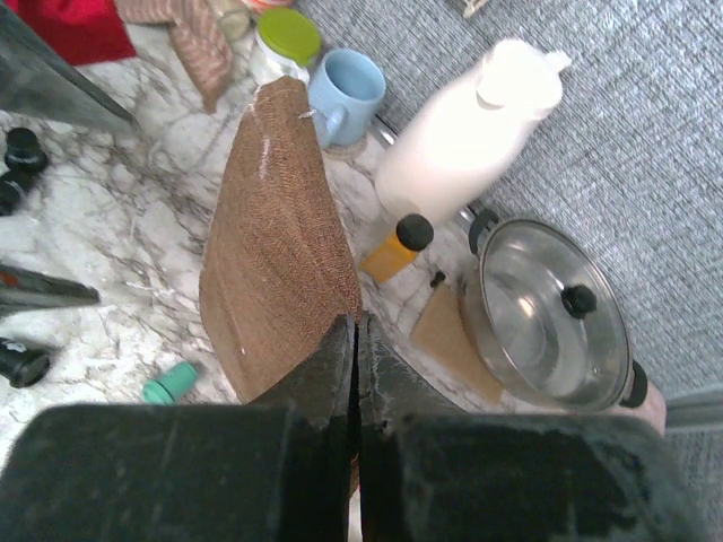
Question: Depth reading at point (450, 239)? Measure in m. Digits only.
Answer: 0.66

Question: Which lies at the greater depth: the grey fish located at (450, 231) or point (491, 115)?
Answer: No grey fish in this image.

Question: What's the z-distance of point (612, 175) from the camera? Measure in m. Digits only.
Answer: 0.58

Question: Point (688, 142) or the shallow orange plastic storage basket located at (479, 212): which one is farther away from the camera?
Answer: Not in the image.

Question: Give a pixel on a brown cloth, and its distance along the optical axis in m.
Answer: (277, 250), 0.17 m

